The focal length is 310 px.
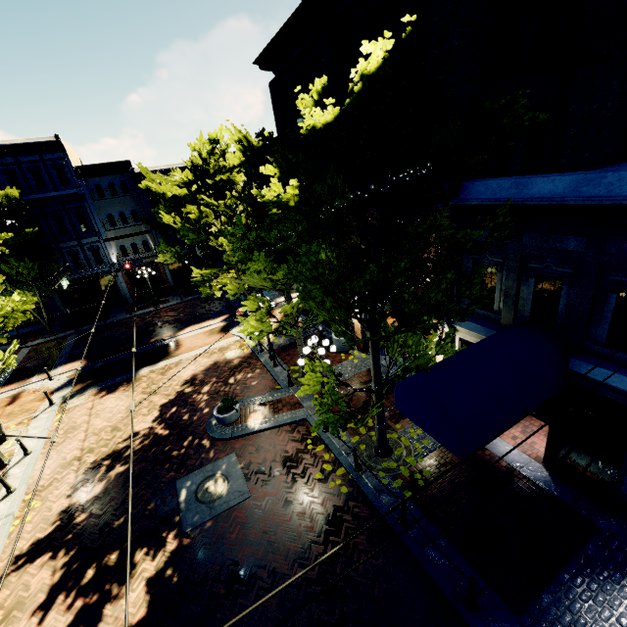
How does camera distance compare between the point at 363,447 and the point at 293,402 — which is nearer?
the point at 363,447

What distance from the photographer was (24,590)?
820 cm

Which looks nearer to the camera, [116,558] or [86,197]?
[116,558]

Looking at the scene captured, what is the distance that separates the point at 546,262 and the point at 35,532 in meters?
16.3

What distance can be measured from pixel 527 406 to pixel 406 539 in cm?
440

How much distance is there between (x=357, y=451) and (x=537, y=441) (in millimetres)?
5608

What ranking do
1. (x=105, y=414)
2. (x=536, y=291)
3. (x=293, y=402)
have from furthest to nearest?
(x=105, y=414) → (x=293, y=402) → (x=536, y=291)

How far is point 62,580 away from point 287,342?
12.4 meters

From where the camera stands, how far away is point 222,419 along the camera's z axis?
40.4 ft

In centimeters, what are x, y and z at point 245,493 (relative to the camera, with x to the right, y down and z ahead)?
(-213, 561, 979)

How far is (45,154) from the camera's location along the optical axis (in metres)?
24.9

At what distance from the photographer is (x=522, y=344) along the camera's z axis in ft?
24.2

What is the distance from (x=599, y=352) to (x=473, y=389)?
326cm

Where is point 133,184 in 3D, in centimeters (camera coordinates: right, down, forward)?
(-1620, -1161, 2825)

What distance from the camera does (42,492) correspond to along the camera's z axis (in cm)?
1106

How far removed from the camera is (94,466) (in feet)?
38.7

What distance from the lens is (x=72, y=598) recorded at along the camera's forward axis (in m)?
7.86

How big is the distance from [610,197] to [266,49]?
14.6 m

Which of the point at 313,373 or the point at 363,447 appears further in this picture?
the point at 363,447

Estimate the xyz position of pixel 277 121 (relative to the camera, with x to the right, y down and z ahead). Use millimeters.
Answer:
(-1809, -9689, 15859)

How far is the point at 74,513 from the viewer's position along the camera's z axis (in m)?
10.1

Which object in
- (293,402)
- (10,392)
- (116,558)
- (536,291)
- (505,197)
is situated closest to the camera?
(505,197)

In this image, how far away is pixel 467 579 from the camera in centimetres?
621
